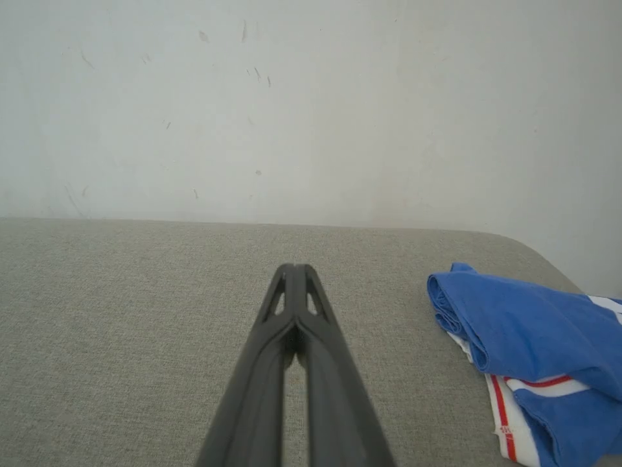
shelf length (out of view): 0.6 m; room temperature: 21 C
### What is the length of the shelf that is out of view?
The shelf is 0.6 m long.

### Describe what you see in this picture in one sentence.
A dark gripper points out over a plain grey-beige surface, with a folded blue cloth with white and red stripes on the right and a scuffed white wall behind.

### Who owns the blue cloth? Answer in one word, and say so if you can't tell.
Unknown

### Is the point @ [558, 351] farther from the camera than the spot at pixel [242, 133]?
nope

